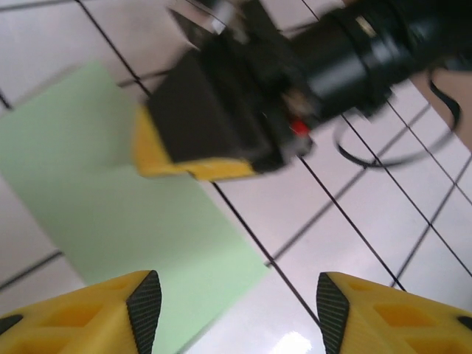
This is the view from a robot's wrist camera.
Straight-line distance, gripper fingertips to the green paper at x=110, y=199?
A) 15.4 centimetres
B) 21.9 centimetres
A

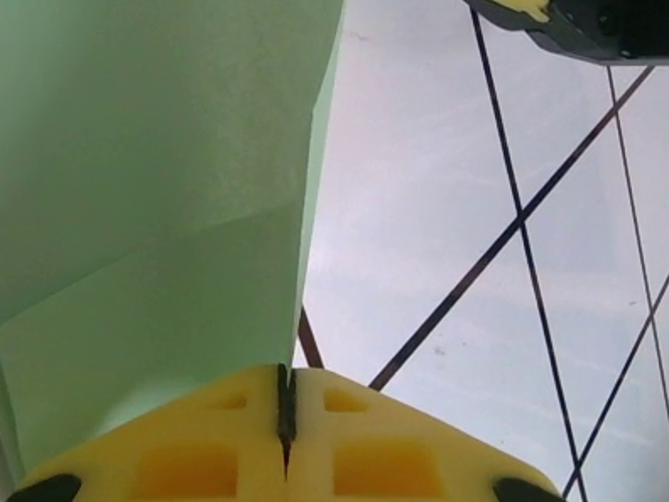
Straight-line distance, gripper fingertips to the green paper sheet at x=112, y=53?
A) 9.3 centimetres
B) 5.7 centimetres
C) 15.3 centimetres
B

